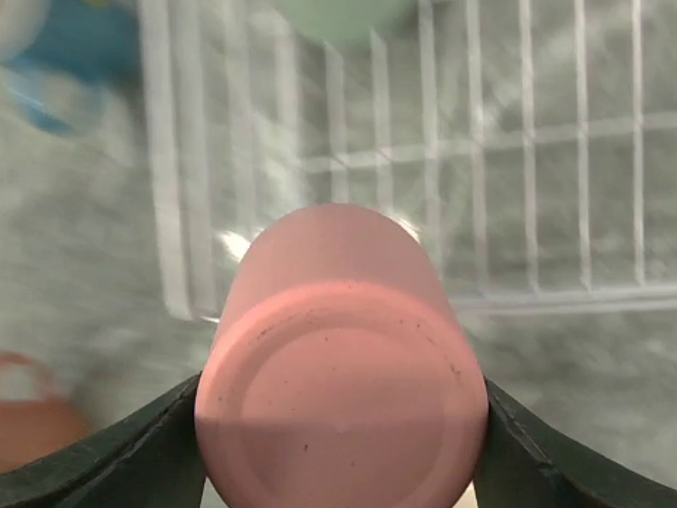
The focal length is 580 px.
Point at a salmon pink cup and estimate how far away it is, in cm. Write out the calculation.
Location: (342, 368)
Endpoints: (213, 340), (484, 430)
Apparent size = √((484 - 213)² + (430 - 340)²) = 286 px
Actual size ≈ 5.8 cm
Depth = focal length · actual size / apparent size = 580 · 5.8 / 286 = 11.8 cm
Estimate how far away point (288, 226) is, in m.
0.150
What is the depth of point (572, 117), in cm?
33.6
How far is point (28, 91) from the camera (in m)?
0.337
